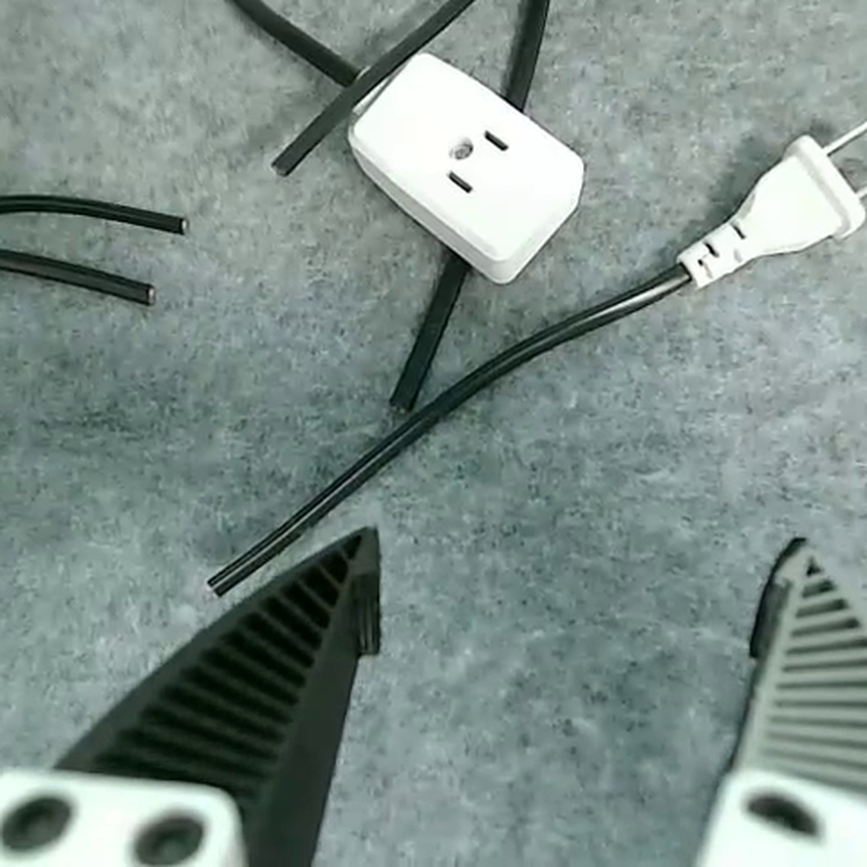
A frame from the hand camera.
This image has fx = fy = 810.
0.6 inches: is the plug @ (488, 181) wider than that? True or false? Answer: true
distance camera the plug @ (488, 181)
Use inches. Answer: 6.9 inches
